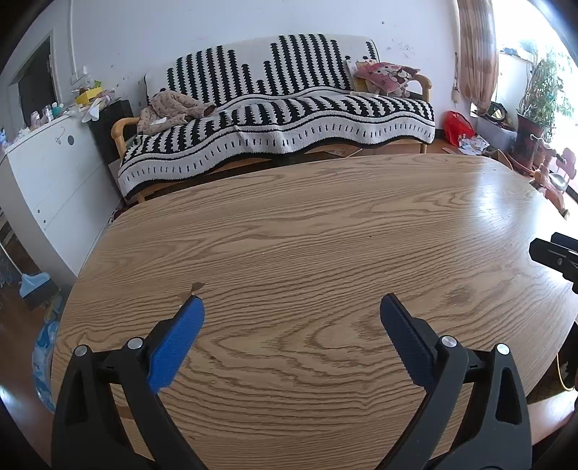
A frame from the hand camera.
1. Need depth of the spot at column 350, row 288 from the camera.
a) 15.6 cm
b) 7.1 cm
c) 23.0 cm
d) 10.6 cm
c
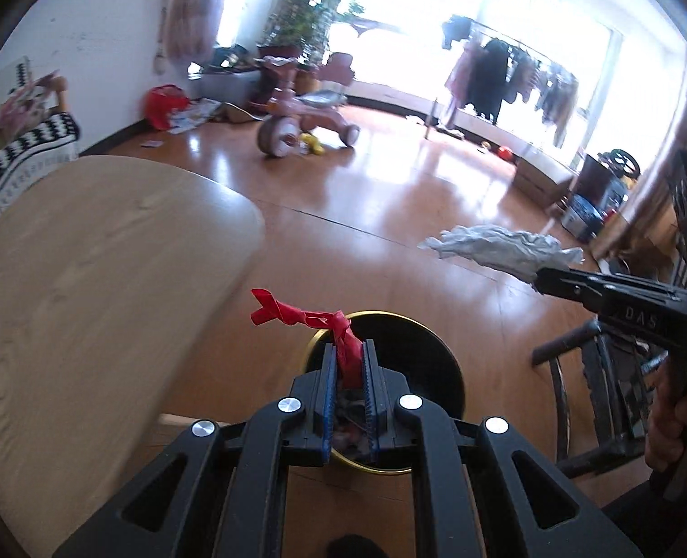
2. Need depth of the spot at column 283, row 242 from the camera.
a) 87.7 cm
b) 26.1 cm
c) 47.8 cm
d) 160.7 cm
a
